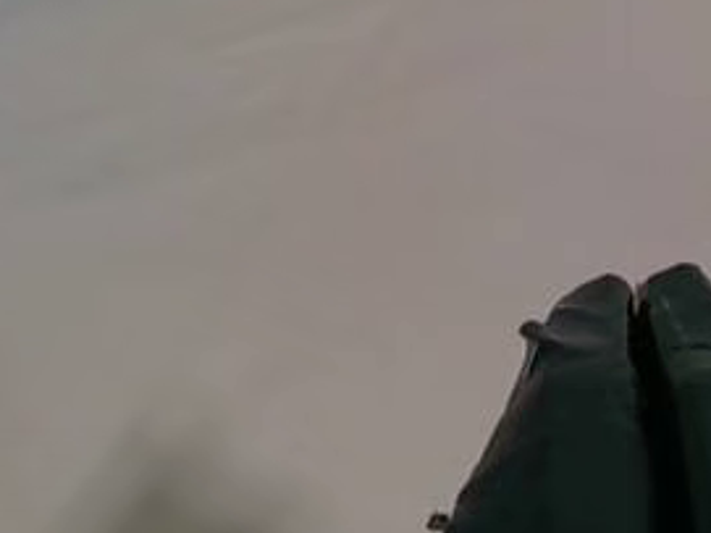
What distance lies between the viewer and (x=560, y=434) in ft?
0.241

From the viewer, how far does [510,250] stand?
54.6 cm

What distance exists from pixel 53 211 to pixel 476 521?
1.894 ft

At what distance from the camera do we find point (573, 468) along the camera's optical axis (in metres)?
0.071

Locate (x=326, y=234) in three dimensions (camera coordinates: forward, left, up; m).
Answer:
(0.575, 0.014, 0.017)

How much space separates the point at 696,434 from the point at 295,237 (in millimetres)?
508

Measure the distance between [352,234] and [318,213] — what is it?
0.027 meters

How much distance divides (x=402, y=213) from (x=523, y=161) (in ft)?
0.251

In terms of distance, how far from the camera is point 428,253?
55.3cm

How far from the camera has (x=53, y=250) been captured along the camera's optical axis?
59.9 cm

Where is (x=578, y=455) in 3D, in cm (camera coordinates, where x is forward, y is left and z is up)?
(7.2, -1.5, -1.3)

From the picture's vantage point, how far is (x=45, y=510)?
48.5 cm

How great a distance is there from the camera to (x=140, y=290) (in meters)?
0.568

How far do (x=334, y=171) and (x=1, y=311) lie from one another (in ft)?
0.606

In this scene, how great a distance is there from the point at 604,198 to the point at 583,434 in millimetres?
505

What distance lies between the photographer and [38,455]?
19.88 inches

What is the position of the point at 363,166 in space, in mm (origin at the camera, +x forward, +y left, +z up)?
(610, -6, 57)

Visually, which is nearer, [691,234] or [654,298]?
[654,298]

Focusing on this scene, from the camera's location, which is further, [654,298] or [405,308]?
[405,308]

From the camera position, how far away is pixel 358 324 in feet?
1.726
